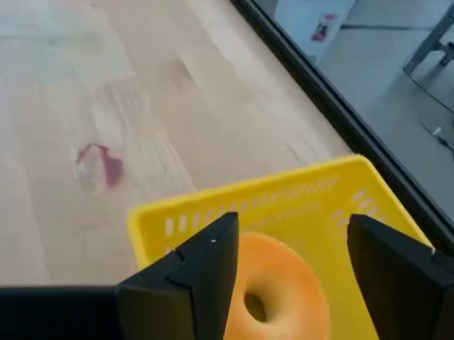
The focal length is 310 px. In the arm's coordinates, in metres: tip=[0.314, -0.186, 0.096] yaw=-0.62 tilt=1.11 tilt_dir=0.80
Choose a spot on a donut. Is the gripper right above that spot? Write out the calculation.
Donut: at (278, 307)
Where the gripper would land: (243, 294)
Offset right in the picture ≈ 0.019 m
Offset up in the picture ≈ -0.005 m
Picture right, in the arm's axes = (cos(yaw), sin(yaw)) = (cos(-0.62), sin(-0.62)) = (0.814, -0.581)
Picture up, in the arm's axes = (-sin(yaw), cos(yaw)) = (0.581, 0.814)
Move = offset right · picture right + offset up · picture up = 0.019 · (0.814, -0.581) + (-0.005) · (0.581, 0.814) = (0.013, -0.015) m
New position = tip + move = (0.314, -0.186) + (0.013, -0.015) = (0.327, -0.201) m
Distance to move = √(0.013² + (-0.015)²) = 0.01985 m
Lined up (within 0.02 m)? 0.01985 < 0.02, so yes
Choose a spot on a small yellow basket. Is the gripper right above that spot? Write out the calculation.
Small yellow basket: at (295, 204)
Where the gripper would land: (243, 294)
Offset right in the picture ≈ 0.031 m
Offset up in the picture ≈ 0.060 m
Picture right, in the arm's axes = (cos(yaw), sin(yaw)) = (cos(-0.62), sin(-0.62)) = (0.814, -0.581)
Picture up, in the arm's axes = (-sin(yaw), cos(yaw)) = (0.581, 0.814)
Move = offset right · picture right + offset up · picture up = 0.031 · (0.814, -0.581) + 0.060 · (0.581, 0.814) = (0.060, 0.031) m
New position = tip + move = (0.314, -0.186) + (0.060, 0.031) = (0.374, -0.155) m
Distance to move = √(0.060² + 0.031²) = 0.068 m
Lined up (within 0.02 m)? 0.068 ≥ 0.02, so no
